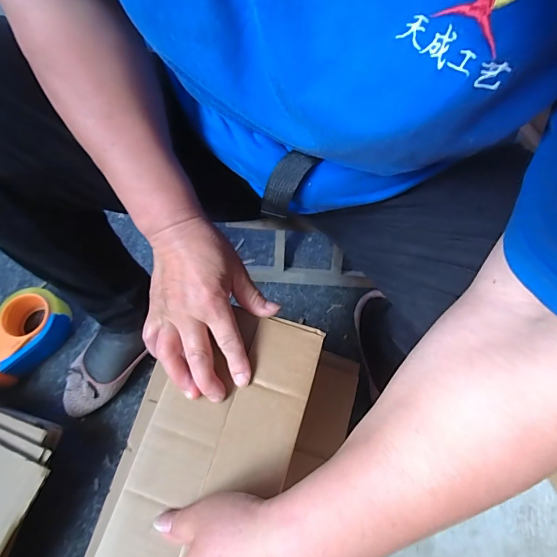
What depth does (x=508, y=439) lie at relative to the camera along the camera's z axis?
0.18 metres

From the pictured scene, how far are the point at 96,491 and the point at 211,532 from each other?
0.41 metres

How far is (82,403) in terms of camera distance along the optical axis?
0.56 m

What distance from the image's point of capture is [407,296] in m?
0.35

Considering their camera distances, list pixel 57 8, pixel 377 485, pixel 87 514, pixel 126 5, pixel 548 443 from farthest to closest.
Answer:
pixel 87 514 > pixel 57 8 > pixel 126 5 > pixel 377 485 > pixel 548 443

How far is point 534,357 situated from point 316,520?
0.464ft

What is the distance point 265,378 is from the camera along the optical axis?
344 millimetres

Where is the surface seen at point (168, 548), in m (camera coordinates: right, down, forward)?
(-0.090, 0.221, 0.301)

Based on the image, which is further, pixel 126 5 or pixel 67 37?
pixel 67 37

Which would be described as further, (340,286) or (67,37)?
(340,286)

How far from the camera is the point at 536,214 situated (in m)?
0.19

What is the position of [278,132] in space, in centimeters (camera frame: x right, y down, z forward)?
(0.0, -9.7, 25.7)

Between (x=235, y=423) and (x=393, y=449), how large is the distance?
0.17 m

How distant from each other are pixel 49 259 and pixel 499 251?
40.3cm

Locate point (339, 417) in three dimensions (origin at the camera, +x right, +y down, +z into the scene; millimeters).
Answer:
(89, 206, 557)

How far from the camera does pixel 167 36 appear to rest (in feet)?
0.75

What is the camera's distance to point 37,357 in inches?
23.57

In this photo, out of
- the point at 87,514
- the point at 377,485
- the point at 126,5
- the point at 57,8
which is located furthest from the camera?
the point at 87,514

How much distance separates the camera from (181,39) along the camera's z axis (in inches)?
8.88

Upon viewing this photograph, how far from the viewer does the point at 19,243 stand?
36.5 cm

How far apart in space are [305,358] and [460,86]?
0.24 metres

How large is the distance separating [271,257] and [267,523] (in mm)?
507

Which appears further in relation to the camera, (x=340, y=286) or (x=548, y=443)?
(x=340, y=286)
